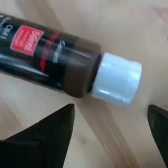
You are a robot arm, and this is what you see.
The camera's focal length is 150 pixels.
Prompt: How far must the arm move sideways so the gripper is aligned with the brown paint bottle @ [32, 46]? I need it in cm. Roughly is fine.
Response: 4 cm left.

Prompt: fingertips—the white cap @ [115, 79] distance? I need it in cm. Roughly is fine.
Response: About 3 cm.

